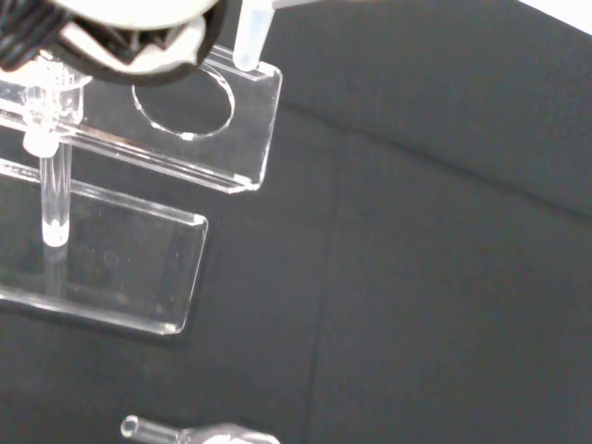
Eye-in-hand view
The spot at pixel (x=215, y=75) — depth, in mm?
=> 269mm
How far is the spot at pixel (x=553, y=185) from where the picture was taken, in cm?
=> 62cm
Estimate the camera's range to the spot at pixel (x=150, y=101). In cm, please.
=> 48cm
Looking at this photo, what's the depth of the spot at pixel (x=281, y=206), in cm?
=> 48cm
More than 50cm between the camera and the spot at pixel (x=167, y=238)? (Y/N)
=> N
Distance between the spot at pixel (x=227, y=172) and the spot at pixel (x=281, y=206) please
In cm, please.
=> 23cm
